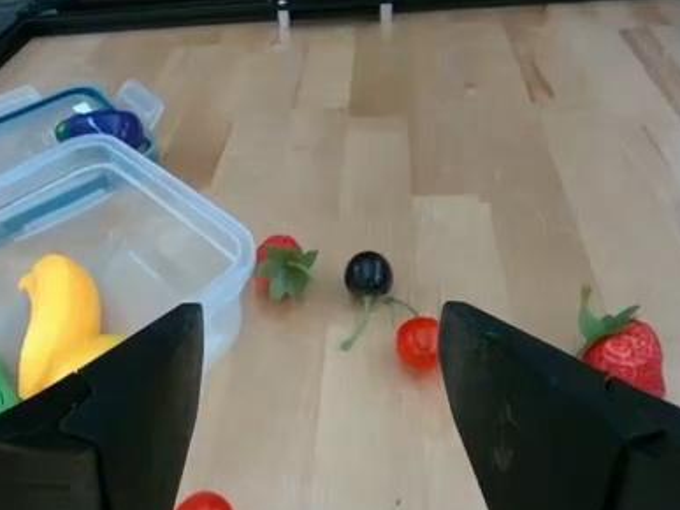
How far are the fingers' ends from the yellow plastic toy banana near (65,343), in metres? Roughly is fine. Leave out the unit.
0.20
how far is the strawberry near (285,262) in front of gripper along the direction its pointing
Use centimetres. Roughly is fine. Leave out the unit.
18
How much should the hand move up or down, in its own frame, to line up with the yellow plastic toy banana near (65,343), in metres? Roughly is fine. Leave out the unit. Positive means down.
0.09
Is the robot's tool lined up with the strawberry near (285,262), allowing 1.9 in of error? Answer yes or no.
No
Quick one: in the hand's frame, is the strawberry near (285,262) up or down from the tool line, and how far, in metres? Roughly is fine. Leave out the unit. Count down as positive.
0.06
